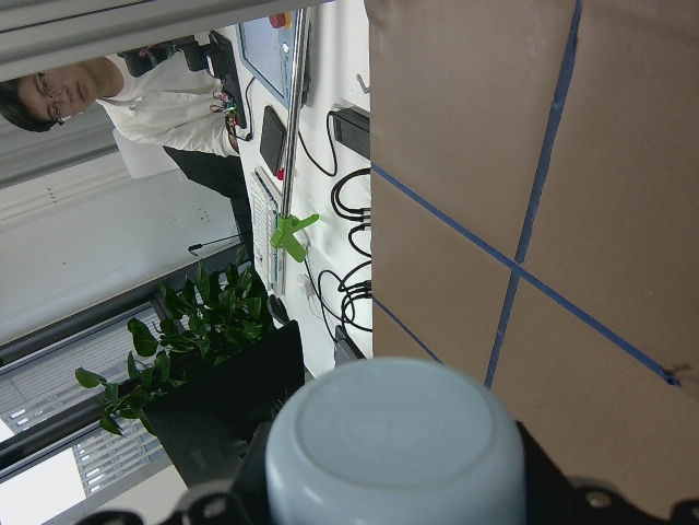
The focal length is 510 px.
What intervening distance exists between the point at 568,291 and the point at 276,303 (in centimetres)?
118.7

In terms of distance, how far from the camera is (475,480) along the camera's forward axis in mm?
100

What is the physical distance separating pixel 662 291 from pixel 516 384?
23.9cm

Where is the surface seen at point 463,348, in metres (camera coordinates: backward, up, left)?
(-0.640, -0.108, -0.141)

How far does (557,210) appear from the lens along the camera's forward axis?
16.68 inches

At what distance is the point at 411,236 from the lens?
63.3 cm

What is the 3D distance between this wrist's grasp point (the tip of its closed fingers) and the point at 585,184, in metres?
0.309

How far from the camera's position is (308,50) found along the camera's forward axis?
79.3cm

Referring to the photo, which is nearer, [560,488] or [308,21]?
[560,488]

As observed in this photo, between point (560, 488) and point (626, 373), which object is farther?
point (626, 373)

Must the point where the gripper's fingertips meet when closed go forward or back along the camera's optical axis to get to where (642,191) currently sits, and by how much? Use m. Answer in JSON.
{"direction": "forward", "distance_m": 0.194}

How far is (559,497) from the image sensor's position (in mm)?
112

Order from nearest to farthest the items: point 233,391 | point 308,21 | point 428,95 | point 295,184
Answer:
point 428,95
point 308,21
point 233,391
point 295,184

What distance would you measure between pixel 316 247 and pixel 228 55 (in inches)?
17.58

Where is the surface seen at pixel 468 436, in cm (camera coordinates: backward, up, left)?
(-10.9, -3.7, -2.5)

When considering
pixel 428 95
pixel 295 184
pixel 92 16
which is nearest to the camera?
pixel 92 16

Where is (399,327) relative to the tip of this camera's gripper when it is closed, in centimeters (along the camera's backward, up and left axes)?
(-61.1, -4.1, -6.0)

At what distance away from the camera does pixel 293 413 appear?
4.72 inches

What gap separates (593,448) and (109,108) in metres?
1.407

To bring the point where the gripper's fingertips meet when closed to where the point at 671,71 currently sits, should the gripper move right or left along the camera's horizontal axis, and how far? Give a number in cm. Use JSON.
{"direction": "right", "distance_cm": 18.2}

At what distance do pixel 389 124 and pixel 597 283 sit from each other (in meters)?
0.282

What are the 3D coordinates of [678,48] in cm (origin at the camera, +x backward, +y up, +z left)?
(-29.8, 12.6, -19.3)

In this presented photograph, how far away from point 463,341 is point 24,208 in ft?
11.163

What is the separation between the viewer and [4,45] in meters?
0.338

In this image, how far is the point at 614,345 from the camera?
0.433 metres

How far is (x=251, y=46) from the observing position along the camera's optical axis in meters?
0.906

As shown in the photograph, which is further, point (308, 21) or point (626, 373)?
point (308, 21)
